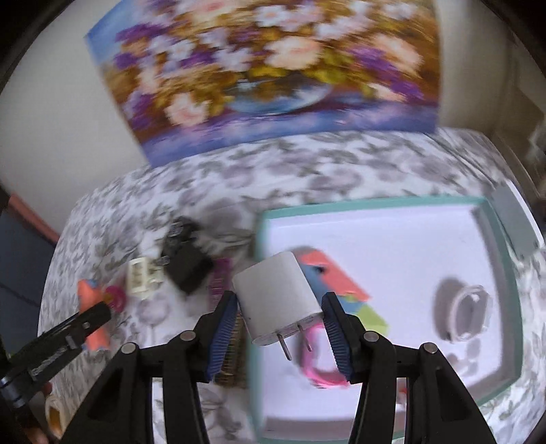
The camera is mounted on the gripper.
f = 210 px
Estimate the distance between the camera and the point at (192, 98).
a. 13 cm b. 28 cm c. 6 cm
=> b.
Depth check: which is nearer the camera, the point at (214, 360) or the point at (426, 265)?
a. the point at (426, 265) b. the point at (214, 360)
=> b.
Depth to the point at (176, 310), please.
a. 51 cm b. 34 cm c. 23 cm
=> c.
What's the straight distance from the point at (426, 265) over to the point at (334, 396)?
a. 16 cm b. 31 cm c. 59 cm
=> a.
